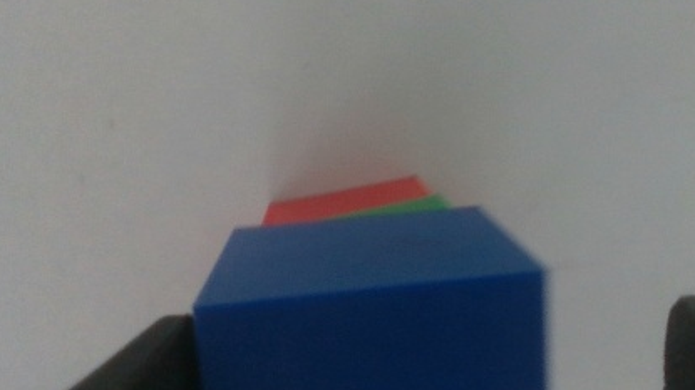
how do i move the hand so it points straight at the blue cube at (375, 347), left/right and up/down
Left: 1.1 cm; up: 0.1 cm.
Report the depth value at the blue cube at (375, 347).
(A) 12.3 cm
(B) 6.2 cm
A
